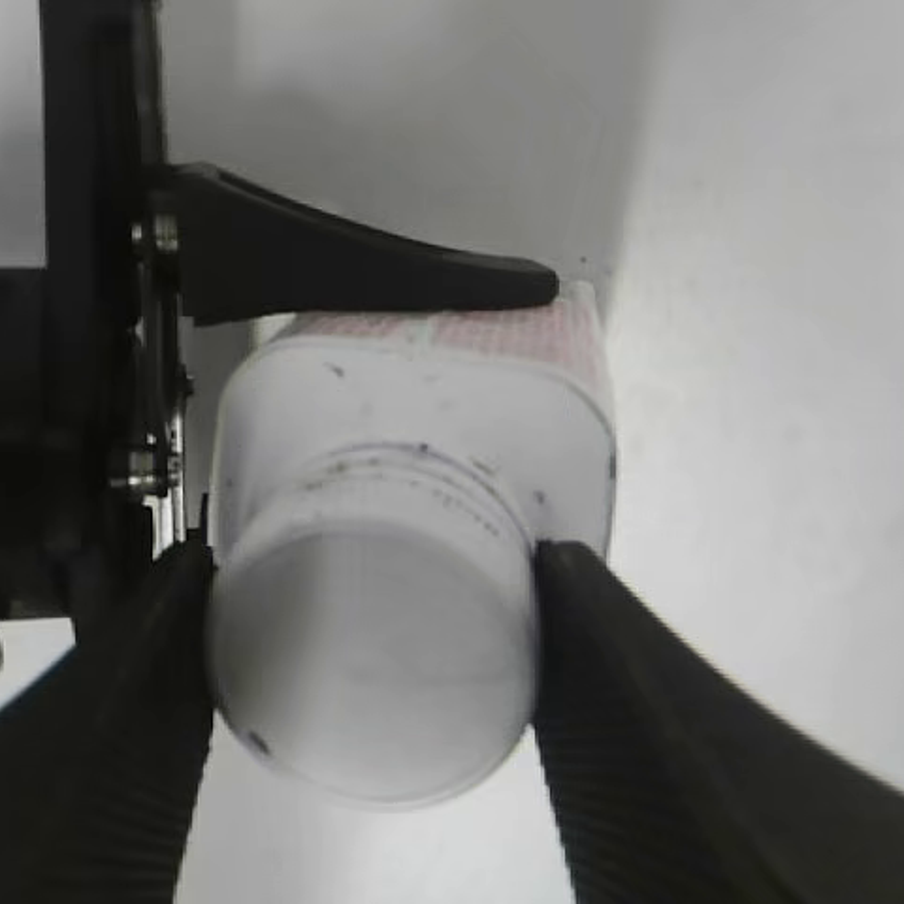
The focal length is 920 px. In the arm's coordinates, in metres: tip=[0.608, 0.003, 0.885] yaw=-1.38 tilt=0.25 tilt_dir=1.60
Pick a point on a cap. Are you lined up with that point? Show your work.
Cap: pixel (371, 660)
Spot straight below the gripper: (378, 611)
Offset right in the image ≈ 0.003 m
Offset up in the image ≈ 0.007 m (measured parallel to the ground, though from here the point appears below the landing spot)
Image right, in the arm's axes = (cos(yaw), sin(yaw)) = (cos(-1.38), sin(-1.38)) = (0.190, -0.982)
Image up, in the arm's axes = (-sin(yaw), cos(yaw)) = (0.982, 0.190)
Move = offset right · image right + offset up · image up = 0.003 · (0.190, -0.982) + 0.007 · (0.982, 0.190) = (0.007, -0.002) m
New position = tip + move = (0.608, 0.003) + (0.007, -0.002) = (0.615, 0.001) m
Length of the move = √(0.007² + (-0.002)²) = 0.007 m
Lined up (within 0.02 m)? 0.007 < 0.02, so yes
